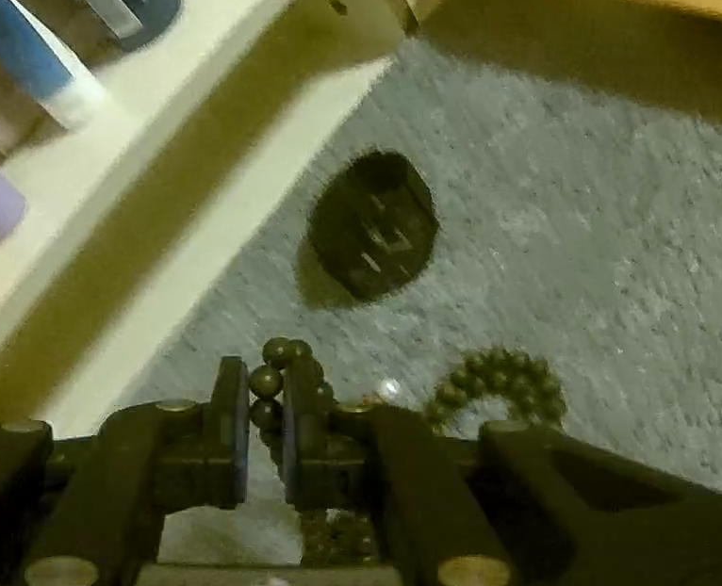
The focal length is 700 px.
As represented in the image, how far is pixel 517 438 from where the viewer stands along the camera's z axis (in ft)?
0.31

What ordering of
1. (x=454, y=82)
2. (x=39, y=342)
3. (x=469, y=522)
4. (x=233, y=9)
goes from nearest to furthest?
(x=469, y=522) < (x=233, y=9) < (x=454, y=82) < (x=39, y=342)

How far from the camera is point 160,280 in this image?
0.37 meters

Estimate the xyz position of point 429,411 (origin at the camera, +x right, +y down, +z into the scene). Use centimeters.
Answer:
(2.6, 4.5, 26.6)

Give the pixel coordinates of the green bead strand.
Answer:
(270,411)

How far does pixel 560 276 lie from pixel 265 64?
239 millimetres

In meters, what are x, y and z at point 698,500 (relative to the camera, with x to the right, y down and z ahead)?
(0.040, 0.025, 0.074)

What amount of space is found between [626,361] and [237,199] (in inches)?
8.99

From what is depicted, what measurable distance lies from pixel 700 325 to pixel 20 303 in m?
0.27

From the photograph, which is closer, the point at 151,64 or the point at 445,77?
the point at 151,64

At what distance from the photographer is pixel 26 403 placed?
0.37 m

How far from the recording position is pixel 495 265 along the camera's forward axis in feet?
0.95

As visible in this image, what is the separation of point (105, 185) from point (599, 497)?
0.24m

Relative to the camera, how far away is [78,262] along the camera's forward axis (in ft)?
1.26

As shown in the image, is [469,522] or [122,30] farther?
[122,30]

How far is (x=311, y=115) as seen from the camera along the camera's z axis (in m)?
0.39

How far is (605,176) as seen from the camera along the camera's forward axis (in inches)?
11.25

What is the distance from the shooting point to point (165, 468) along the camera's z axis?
9.1cm
